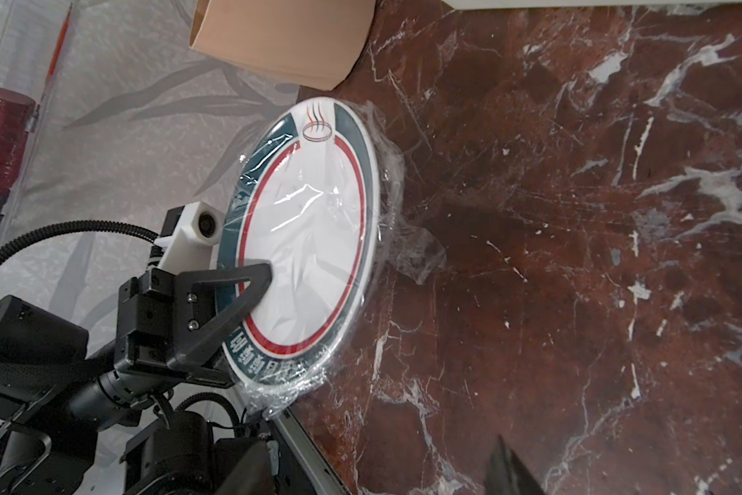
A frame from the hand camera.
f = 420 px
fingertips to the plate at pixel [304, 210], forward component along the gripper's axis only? 19.5 cm
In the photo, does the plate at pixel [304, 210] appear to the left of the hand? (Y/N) Y
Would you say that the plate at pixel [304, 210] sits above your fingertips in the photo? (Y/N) Y
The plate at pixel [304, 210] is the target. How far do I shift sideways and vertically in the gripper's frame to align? 5.1 cm to the left; 3.3 cm down
